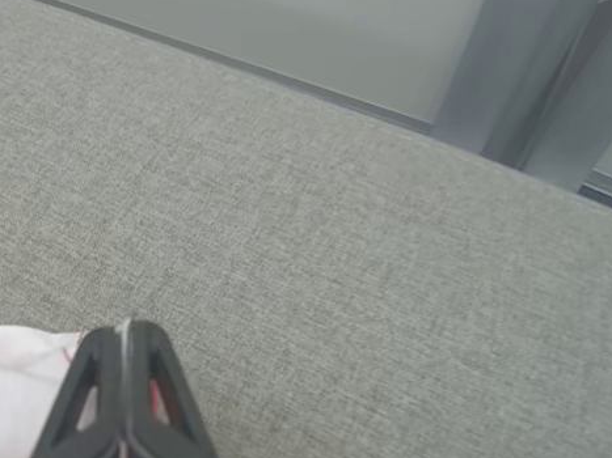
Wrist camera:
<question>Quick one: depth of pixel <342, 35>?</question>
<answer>Looks like 50.3 cm.</answer>
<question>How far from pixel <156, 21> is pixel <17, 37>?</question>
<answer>I'd say 35.3 cm.</answer>
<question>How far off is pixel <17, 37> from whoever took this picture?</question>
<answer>Pixel <17, 37> sits about 22.7 cm away.</answer>
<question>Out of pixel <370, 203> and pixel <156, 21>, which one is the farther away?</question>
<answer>Farther: pixel <156, 21></answer>
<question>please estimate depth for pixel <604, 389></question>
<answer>Around 19.2 cm.</answer>
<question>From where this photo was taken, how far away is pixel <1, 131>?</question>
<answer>About 21.1 cm from the camera.</answer>
